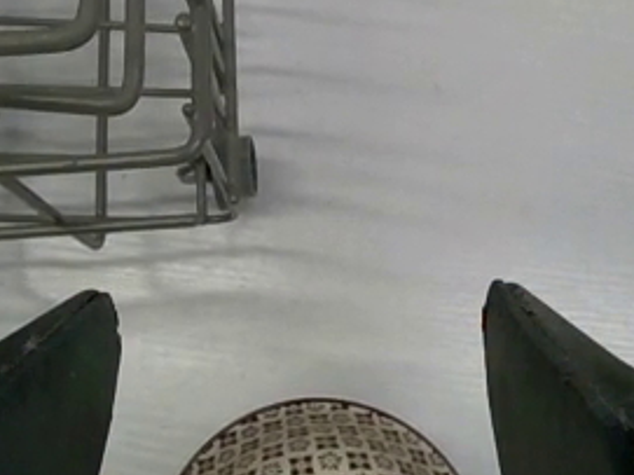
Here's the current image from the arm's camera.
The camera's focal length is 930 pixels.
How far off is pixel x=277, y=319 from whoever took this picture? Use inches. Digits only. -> 15.8
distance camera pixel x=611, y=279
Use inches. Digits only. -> 15.7
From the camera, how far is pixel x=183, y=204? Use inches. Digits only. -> 15.7
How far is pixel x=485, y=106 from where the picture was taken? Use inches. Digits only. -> 16.3
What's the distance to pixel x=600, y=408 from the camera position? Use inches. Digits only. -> 3.6
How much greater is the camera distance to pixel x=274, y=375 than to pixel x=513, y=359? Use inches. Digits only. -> 10.6
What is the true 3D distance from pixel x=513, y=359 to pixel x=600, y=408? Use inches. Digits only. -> 1.3
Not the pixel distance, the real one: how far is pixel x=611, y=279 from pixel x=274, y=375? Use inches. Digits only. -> 5.9
